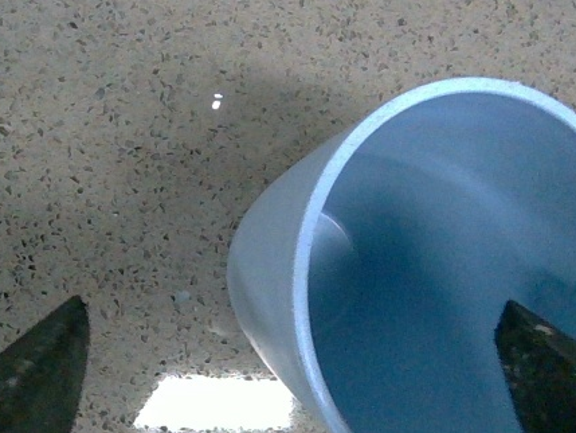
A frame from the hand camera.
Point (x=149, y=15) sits 18.7 centimetres from the camera.
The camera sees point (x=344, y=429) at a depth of 8.5 centimetres.
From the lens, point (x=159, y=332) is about 17.7 centimetres away.
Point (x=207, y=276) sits 18.4 centimetres from the camera.
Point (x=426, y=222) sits 16.3 centimetres from the camera.
